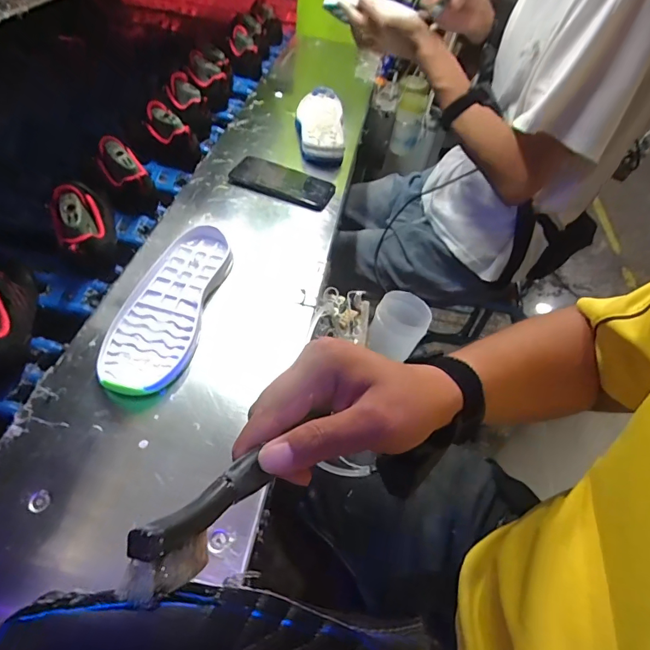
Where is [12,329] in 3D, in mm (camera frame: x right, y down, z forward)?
(-325, 5, 437)

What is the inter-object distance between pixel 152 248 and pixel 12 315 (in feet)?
0.56

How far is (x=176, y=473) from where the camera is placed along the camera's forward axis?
1.220ft

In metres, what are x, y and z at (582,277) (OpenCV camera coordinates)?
(1.058, -0.196, 1.725)

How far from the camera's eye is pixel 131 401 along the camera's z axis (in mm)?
406

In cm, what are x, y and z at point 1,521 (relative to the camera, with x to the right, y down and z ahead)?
(-25.7, 15.6, 33.4)

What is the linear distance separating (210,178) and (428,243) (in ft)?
1.34

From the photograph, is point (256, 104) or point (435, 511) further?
point (256, 104)

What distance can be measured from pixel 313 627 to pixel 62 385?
13.68 inches

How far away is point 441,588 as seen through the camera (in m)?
0.40

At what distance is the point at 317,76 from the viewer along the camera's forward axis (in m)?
1.13

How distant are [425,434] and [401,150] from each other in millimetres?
1016

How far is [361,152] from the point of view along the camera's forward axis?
1111mm

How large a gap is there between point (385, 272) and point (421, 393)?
1.938 ft

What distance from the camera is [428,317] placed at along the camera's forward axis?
563 mm

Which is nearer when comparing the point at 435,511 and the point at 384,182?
the point at 435,511

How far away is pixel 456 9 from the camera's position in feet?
2.14

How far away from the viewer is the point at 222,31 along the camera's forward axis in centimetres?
96.3

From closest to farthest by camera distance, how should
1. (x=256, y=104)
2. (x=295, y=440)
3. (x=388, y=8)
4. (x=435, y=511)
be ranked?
(x=295, y=440) → (x=435, y=511) → (x=388, y=8) → (x=256, y=104)

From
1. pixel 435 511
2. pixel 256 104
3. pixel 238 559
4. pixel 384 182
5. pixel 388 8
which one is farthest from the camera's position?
pixel 384 182

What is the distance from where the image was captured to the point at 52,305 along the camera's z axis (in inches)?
20.05

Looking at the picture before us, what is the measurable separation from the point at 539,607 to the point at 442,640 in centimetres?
13.8

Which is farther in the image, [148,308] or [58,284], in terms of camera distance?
[58,284]
